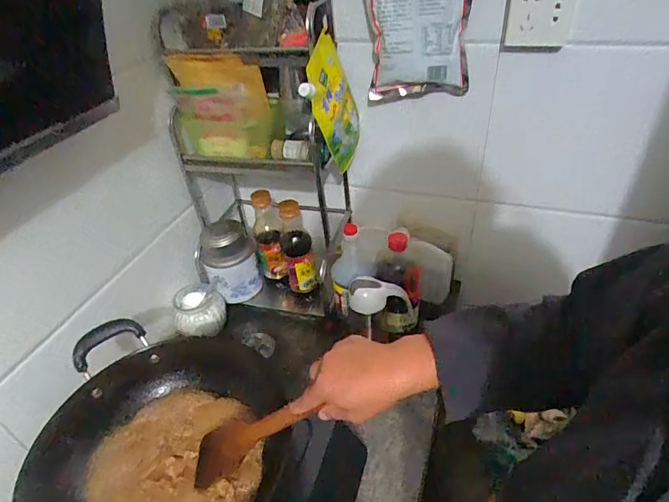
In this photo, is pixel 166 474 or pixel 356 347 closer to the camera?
pixel 356 347

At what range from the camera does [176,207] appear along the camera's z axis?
0.90 metres

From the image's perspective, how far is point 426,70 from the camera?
722 mm

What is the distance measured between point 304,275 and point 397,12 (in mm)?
504

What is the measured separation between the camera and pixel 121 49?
748mm

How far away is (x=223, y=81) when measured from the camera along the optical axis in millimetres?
769

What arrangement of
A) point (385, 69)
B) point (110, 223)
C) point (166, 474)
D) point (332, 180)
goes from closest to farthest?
1. point (166, 474)
2. point (385, 69)
3. point (110, 223)
4. point (332, 180)

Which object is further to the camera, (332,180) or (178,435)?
(332,180)

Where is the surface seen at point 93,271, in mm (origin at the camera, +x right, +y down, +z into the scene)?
(-463, 40, 842)

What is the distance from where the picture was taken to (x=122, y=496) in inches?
22.16

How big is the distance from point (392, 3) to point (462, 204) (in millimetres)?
393

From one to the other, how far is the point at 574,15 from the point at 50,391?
1.04 metres

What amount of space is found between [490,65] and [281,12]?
0.36m

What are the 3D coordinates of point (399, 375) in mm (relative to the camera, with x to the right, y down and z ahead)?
(66, 125, 443)

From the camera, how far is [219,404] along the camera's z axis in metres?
0.66

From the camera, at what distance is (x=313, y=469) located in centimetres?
66.4

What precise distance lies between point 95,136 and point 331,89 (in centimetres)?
42.3

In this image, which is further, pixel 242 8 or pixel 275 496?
pixel 242 8

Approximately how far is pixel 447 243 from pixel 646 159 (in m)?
0.39

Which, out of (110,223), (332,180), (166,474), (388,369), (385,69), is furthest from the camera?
(332,180)

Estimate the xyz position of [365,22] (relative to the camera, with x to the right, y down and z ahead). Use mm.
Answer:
(51, -375, 720)

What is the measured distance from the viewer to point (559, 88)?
0.77 metres

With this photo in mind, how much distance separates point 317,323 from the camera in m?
0.91
